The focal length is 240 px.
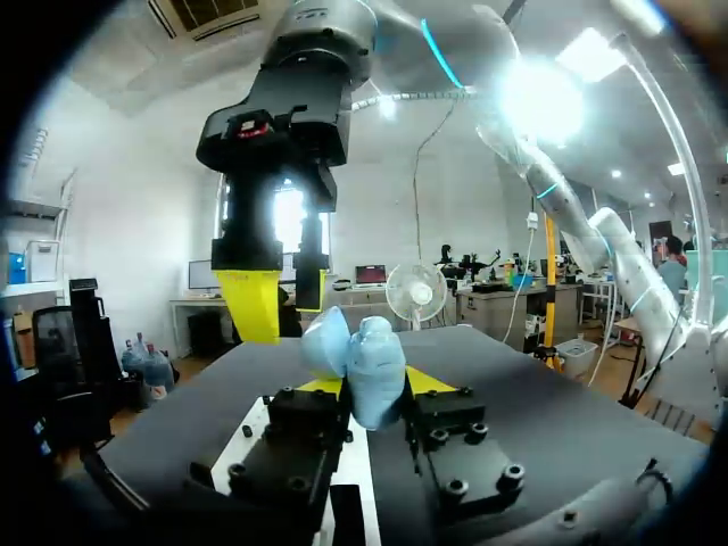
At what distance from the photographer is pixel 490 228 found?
9.196 feet

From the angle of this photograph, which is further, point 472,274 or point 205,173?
point 205,173

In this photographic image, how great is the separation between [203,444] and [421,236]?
281.5 centimetres

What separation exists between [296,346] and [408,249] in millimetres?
2346

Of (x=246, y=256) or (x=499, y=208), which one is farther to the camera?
(x=499, y=208)

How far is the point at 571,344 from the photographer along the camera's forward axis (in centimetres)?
139.4

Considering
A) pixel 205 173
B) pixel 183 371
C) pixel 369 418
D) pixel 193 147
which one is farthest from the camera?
pixel 205 173

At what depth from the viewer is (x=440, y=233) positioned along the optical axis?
2797 millimetres

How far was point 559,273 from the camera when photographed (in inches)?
65.60

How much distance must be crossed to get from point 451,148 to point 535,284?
2.090 meters

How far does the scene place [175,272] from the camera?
2089 mm

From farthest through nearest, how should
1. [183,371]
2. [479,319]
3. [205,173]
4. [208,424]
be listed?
[205,173] → [183,371] → [479,319] → [208,424]

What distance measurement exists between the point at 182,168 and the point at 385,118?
8.838ft

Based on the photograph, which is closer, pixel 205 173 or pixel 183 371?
pixel 183 371

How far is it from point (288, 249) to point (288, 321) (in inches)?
51.13

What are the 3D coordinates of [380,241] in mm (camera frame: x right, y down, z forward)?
(68, -428, 2788)

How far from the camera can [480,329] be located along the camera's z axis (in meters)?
1.516

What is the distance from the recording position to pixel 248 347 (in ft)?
1.864

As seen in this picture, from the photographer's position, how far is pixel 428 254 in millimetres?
2802

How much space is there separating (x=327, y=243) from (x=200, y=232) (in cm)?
180.8

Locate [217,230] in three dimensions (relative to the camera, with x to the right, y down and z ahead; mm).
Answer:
(-2098, -641, 2665)

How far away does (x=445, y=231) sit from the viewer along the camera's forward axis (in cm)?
279.8

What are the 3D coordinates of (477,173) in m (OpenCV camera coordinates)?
(1.367, -1.399, 2.773)
